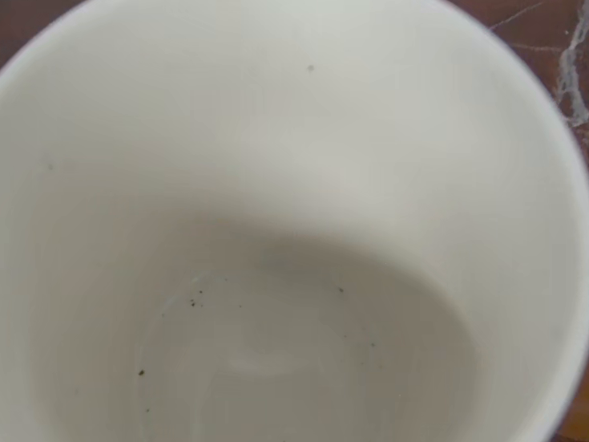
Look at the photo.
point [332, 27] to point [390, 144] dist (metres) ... 0.021
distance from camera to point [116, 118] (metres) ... 0.096
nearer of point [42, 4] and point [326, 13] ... point [326, 13]
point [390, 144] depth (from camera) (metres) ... 0.102
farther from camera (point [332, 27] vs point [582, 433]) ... point [582, 433]
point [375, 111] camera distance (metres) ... 0.100
